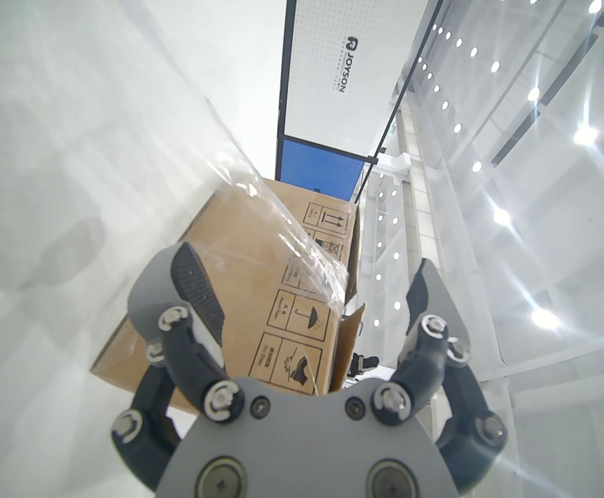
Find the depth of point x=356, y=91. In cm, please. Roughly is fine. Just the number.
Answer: 191
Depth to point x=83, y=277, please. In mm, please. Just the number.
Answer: 120
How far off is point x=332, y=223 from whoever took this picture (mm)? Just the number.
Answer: 254
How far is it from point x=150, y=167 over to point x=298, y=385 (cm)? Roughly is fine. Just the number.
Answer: 18
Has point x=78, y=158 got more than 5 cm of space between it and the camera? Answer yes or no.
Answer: Yes
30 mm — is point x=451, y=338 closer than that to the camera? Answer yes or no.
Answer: No
